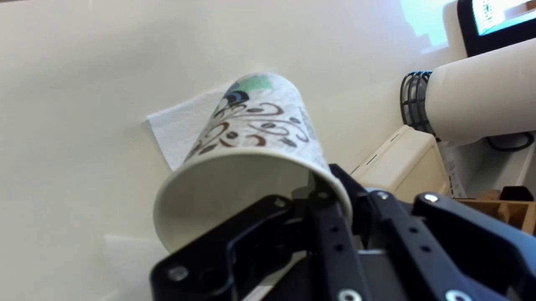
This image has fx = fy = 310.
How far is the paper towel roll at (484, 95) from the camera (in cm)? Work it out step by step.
True span ≈ 14.4 cm
Edge pixels: (477, 56), (492, 135)
Apparent span = √((492 - 477)² + (135 - 56)²) = 80 px
Depth = focal length · true span / apparent span = 310 · 14.4 / 80 = 55.8 cm
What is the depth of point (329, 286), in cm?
7.2
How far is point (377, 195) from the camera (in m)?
0.128
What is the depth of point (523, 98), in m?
0.477
